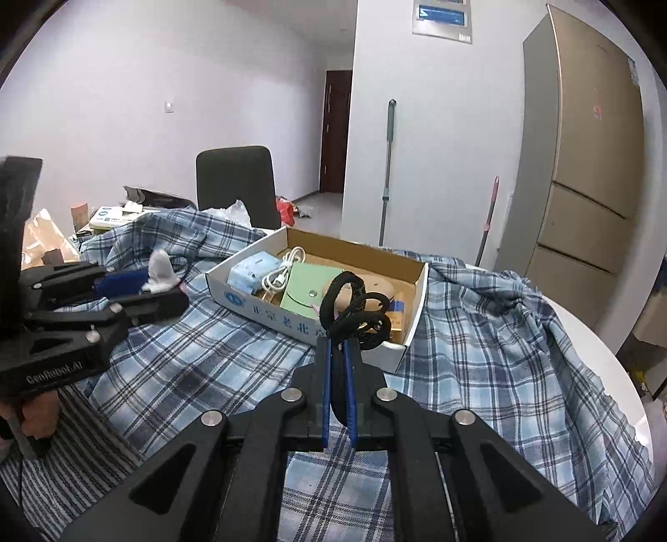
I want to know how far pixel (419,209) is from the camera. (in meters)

1.312 m

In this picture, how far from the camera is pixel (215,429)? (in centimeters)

6.1 cm

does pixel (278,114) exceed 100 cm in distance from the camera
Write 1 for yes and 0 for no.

1

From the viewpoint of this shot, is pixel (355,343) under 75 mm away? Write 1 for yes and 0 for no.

0

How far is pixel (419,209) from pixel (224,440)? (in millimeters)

1417 mm

